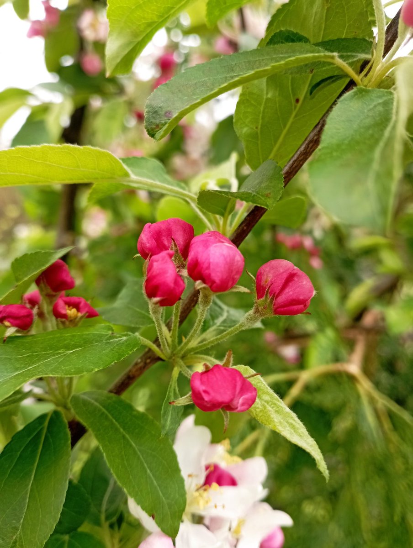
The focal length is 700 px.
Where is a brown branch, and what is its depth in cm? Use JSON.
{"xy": [237, 238], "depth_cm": 19.7}
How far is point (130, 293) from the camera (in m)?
0.226
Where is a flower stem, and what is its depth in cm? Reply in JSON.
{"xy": [230, 332], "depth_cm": 18.1}
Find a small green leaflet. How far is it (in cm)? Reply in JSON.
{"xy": [136, 455], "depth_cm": 18.4}
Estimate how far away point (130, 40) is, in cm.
19.2
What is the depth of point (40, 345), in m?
0.177
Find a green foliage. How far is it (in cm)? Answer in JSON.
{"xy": [222, 81], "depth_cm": 16.5}
